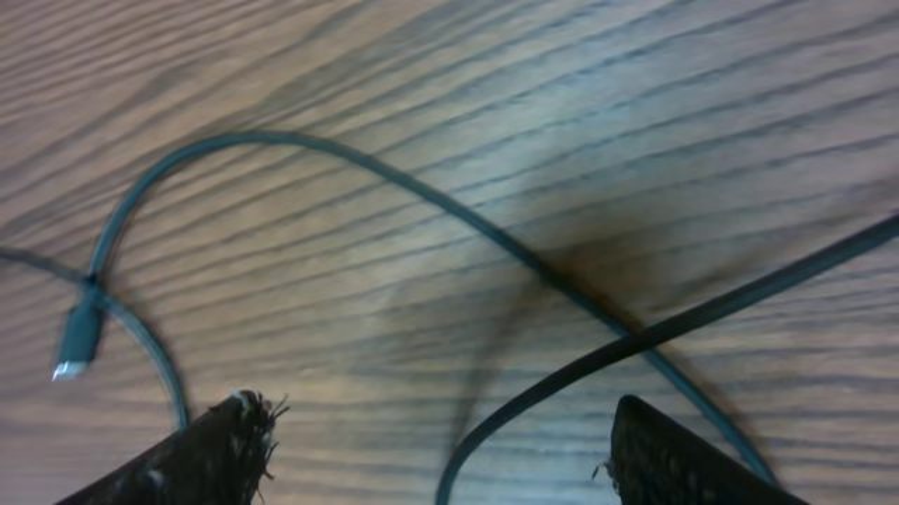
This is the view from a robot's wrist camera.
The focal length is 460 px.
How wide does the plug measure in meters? 0.015 m
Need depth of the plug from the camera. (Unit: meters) 0.188 m
